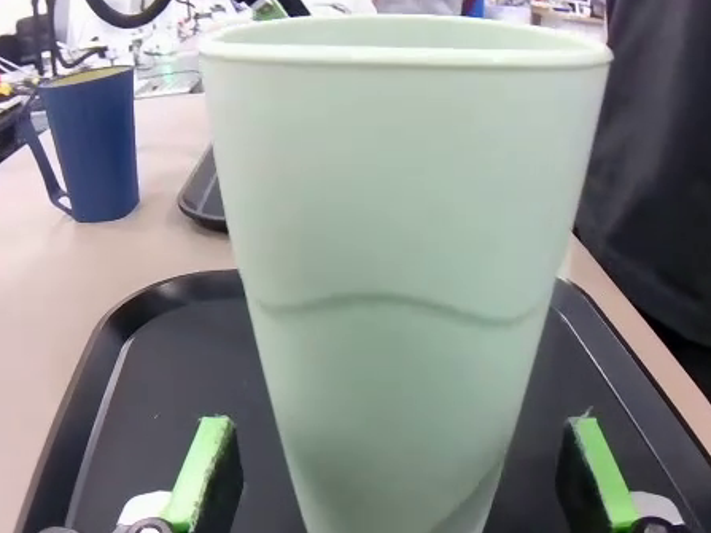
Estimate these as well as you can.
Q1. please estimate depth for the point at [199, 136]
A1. 66.3 cm.

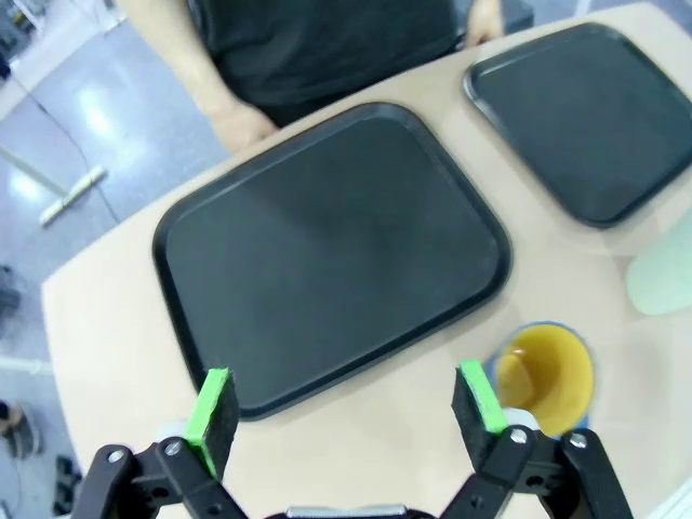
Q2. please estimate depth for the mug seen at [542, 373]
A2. 29.9 cm.

